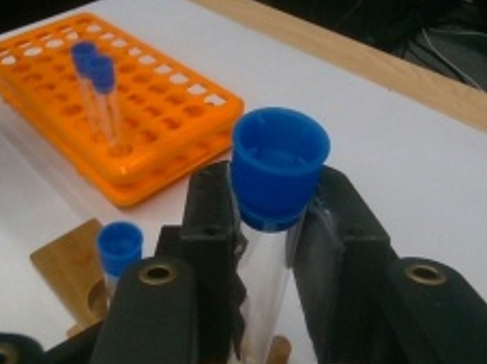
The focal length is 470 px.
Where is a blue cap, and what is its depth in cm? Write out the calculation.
Position in the image: (119, 238)
Opposite edges: (97, 249), (140, 249)
Size in the image = 140 - 97 = 43 px
Physical size ≈ 1.5 cm
Distance = focal length · physical size / size in the image = 470 · 1.5 / 43 = 16.4 cm
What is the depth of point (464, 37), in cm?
187.5
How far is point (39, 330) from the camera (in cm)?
27.6
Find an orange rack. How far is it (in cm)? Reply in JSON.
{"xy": [179, 110], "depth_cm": 35.5}
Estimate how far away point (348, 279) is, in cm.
7.4
